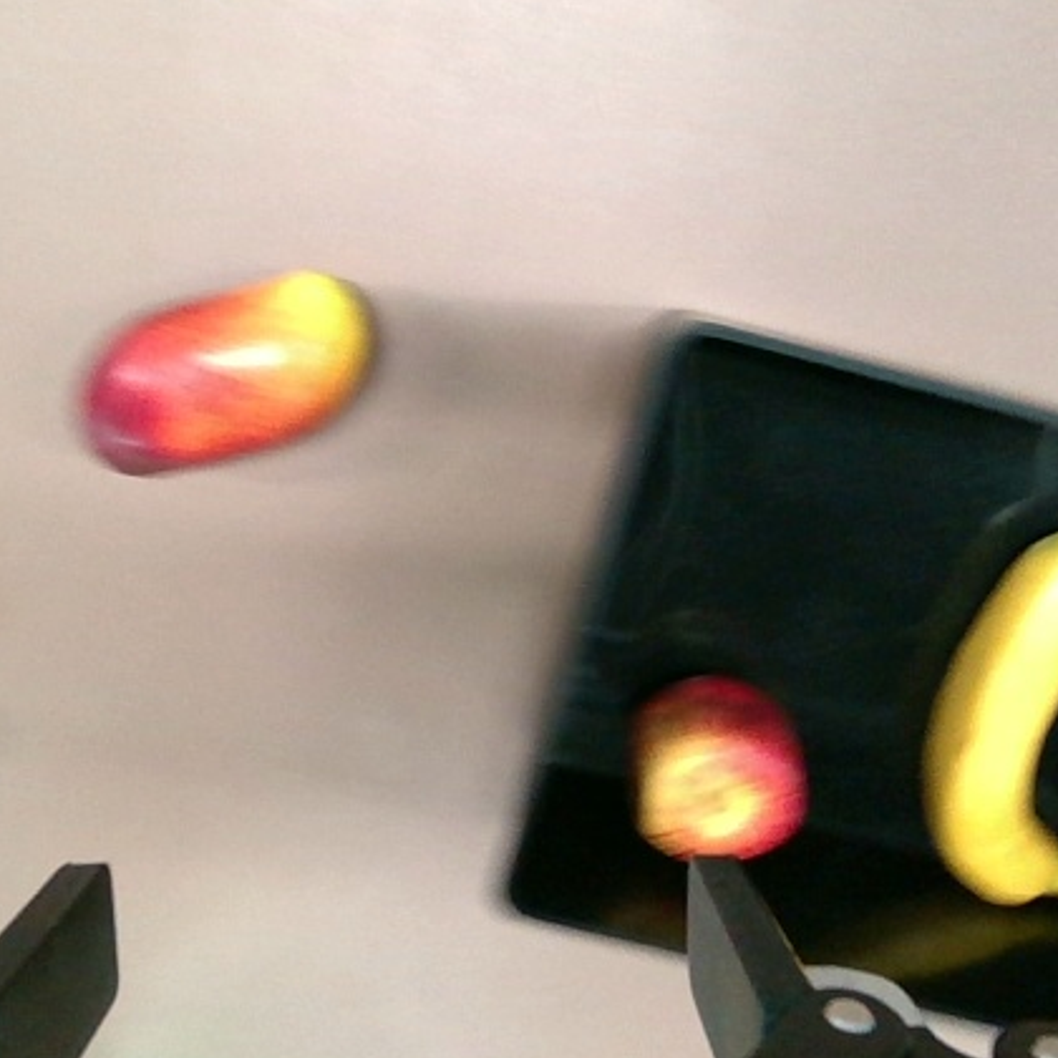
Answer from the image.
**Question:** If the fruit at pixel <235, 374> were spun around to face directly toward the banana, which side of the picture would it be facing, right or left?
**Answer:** right

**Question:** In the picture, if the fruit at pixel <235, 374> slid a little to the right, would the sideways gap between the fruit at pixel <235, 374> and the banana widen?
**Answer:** no

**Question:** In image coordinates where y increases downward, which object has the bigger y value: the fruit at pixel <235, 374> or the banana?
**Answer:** the banana

